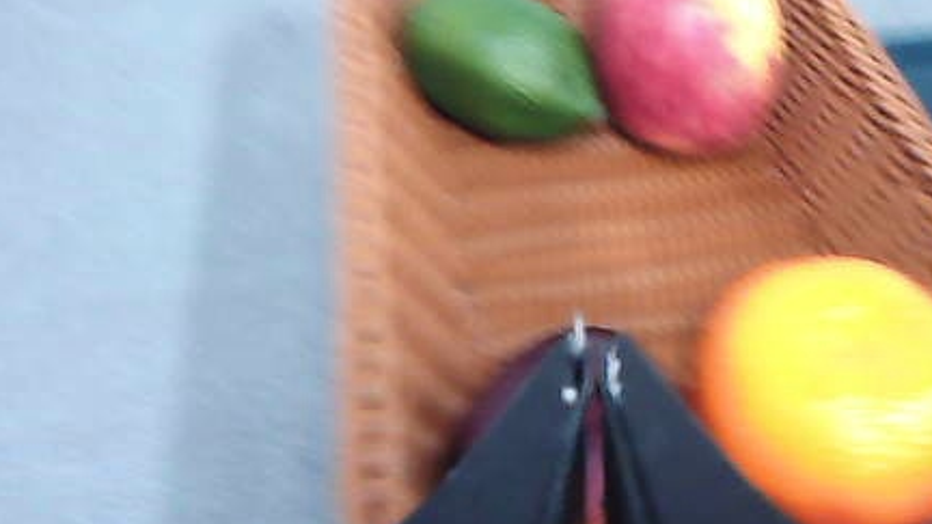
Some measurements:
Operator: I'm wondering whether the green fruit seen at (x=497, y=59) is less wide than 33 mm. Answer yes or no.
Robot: No.
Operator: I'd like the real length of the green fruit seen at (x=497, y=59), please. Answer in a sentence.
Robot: I make the green fruit seen at (x=497, y=59) about 84 mm.
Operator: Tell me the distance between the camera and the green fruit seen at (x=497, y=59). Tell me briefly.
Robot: 362 mm.
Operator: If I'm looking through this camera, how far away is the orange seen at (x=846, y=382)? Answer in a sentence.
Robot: The orange seen at (x=846, y=382) sits about 247 mm away.
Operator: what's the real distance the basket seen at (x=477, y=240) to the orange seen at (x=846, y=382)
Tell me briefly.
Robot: Straight line: 154 mm.
